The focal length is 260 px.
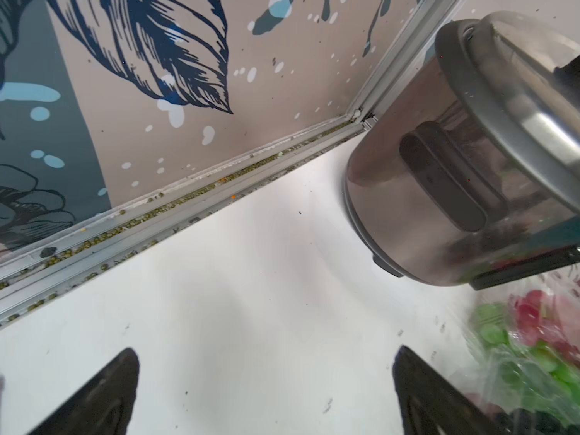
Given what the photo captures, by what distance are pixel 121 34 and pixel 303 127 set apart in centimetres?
32.0

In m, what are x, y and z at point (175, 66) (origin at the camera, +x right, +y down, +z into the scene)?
(-0.089, -0.110, 0.192)

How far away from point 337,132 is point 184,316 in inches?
14.78

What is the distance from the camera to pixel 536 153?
0.164 m

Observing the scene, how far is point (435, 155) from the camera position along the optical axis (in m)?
0.184

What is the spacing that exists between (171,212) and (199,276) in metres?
0.093

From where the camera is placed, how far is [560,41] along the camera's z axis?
21.5 cm

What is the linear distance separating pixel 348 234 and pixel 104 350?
0.254m

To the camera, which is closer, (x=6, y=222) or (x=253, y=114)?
(x=6, y=222)

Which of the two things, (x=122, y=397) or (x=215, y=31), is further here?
(x=215, y=31)

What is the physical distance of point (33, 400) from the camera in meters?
0.148

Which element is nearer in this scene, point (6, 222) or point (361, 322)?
point (6, 222)

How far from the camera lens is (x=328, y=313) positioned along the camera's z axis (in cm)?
25.8

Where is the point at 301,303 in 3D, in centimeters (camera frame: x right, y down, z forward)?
(0.9, 7.6, 25.1)

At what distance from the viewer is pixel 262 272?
0.250 meters

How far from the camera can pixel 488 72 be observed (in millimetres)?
183

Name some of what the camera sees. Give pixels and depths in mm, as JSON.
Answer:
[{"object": "rice cooker", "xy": [437, 178], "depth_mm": 186}]

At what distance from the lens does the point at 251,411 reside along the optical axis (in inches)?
7.69
